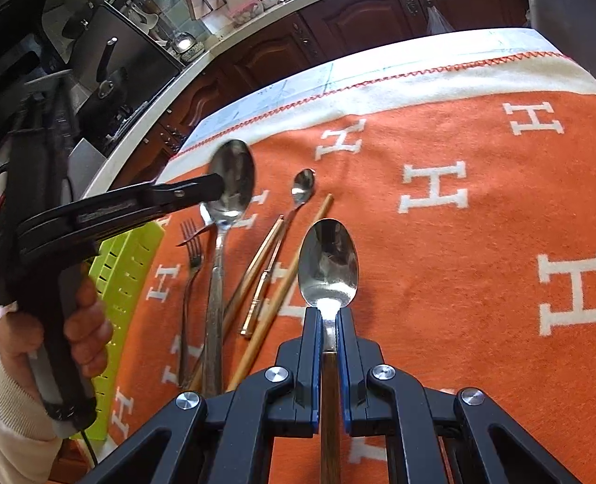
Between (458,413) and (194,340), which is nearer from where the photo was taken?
(458,413)

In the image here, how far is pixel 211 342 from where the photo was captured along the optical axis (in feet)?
0.62

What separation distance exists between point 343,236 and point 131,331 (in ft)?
0.90

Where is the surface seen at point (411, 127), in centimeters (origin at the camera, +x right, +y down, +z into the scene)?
(9.3, -9.7, 21.5)

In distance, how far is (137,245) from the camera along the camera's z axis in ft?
1.02

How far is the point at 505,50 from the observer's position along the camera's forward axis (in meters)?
0.22

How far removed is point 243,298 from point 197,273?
7.6 centimetres

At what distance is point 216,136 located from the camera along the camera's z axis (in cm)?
44.0

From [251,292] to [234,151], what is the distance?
10.5 cm

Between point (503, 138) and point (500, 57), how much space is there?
0.15 meters

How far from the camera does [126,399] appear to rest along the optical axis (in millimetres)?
226

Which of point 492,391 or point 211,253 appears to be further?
point 211,253

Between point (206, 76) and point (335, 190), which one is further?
point (206, 76)

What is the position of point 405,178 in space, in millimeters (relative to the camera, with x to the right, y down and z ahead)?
(75, -45, 190)

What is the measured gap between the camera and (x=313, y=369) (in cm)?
8.3

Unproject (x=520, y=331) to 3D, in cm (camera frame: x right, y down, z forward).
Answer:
(10.4, 4.3, 10.2)

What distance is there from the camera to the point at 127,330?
0.932ft

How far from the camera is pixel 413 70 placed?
0.885ft

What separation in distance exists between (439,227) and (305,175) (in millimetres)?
120

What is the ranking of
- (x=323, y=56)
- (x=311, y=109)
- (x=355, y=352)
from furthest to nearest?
(x=323, y=56), (x=311, y=109), (x=355, y=352)

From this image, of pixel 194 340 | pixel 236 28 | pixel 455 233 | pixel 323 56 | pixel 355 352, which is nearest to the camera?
pixel 355 352

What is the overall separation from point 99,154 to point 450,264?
2.408 feet

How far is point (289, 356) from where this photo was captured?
9.1 cm
